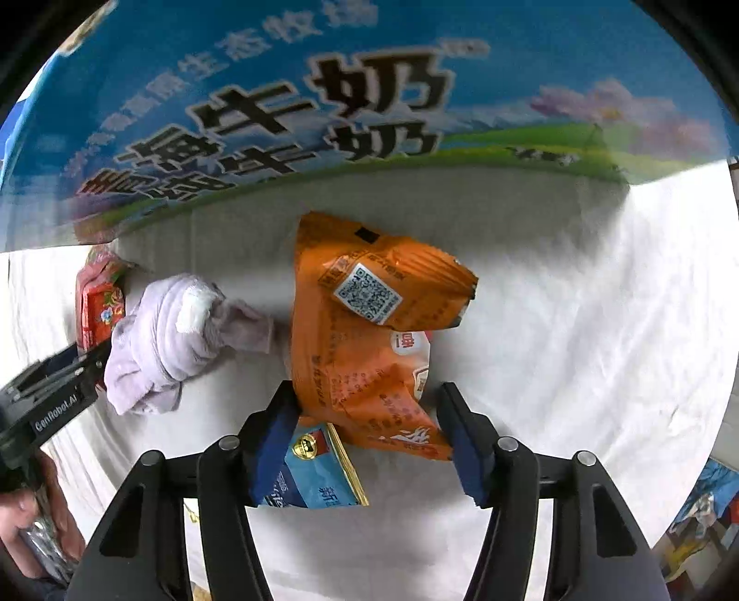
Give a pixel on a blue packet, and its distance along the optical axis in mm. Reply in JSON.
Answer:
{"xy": [314, 472], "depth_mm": 115}

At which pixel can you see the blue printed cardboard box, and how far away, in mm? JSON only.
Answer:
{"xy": [300, 102], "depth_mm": 56}

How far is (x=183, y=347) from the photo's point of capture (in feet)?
0.405

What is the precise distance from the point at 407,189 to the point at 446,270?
60 millimetres

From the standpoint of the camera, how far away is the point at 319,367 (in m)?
0.096

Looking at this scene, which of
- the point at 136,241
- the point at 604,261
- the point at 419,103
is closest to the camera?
the point at 419,103

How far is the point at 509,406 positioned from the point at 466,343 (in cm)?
4.1

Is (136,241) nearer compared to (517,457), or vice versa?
(517,457)

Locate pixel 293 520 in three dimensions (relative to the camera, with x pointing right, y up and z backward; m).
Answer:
(-0.051, -0.139, -0.154)

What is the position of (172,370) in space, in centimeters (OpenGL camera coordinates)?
(-10.9, -2.9, -13.0)

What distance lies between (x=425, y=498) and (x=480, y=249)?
137mm

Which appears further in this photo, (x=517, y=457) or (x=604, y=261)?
(x=604, y=261)

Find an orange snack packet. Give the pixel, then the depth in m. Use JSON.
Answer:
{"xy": [365, 338], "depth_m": 0.095}

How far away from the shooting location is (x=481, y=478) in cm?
6.6

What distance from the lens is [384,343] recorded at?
0.097 m

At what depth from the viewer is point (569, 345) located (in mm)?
116

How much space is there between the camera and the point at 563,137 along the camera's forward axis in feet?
0.223

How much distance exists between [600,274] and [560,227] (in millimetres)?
34

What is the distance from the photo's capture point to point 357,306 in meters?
0.087

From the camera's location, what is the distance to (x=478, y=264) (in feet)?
0.391
